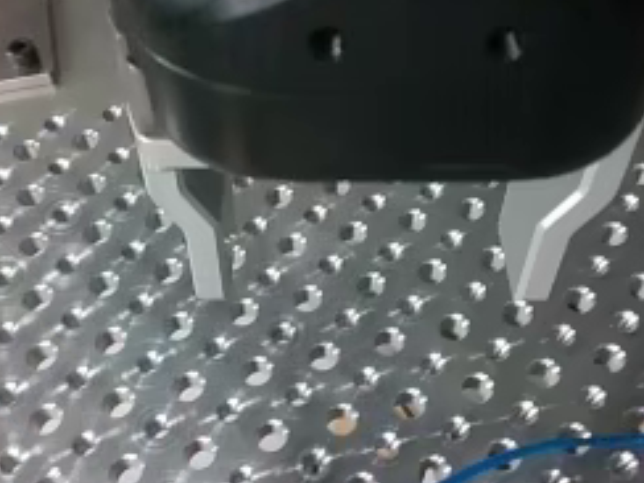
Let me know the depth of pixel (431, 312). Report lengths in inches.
Looks like 9.6 inches.
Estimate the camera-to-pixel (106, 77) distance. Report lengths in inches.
It's roughly 11.7 inches from the lens.
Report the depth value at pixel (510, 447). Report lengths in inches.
That's 8.6 inches.
